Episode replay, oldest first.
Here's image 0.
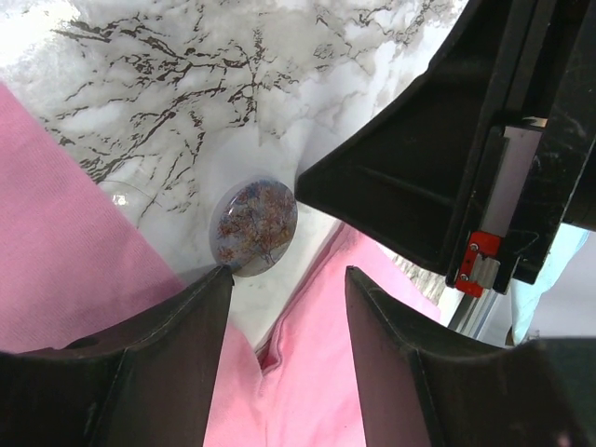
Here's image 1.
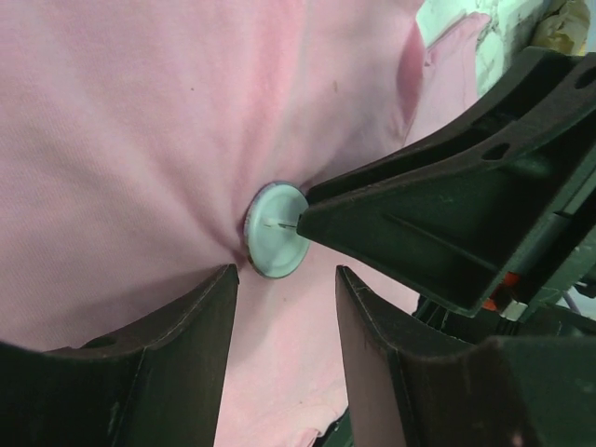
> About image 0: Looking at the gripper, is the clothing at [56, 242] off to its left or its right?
Left
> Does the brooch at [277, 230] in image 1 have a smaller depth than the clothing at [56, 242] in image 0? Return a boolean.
False
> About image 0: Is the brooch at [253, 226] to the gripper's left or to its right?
Left
